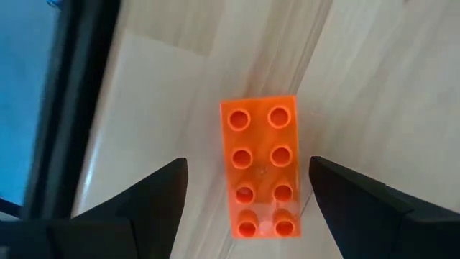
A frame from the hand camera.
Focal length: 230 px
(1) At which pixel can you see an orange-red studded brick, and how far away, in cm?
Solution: [260, 167], 9.7 cm
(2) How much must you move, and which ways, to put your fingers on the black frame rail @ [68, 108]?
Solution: 9.6 cm left, then 2.3 cm up, then 2.2 cm forward
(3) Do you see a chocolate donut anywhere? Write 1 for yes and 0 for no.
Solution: 0
